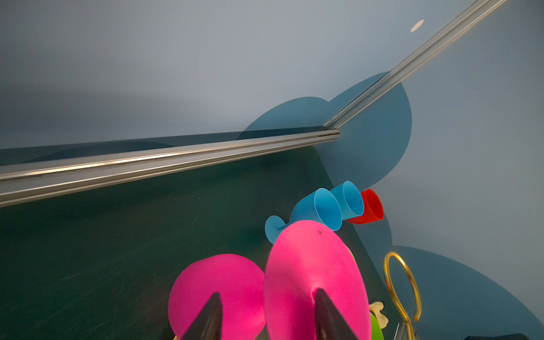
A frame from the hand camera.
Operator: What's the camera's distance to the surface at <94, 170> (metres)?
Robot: 0.24 m
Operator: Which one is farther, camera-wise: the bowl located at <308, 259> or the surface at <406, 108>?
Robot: the surface at <406, 108>
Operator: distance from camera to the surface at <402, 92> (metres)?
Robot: 0.62 m
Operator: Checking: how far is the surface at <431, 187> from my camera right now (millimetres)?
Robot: 605 mm
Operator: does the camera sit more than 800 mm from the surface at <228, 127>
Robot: no
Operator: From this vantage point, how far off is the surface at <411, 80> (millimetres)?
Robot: 602 mm
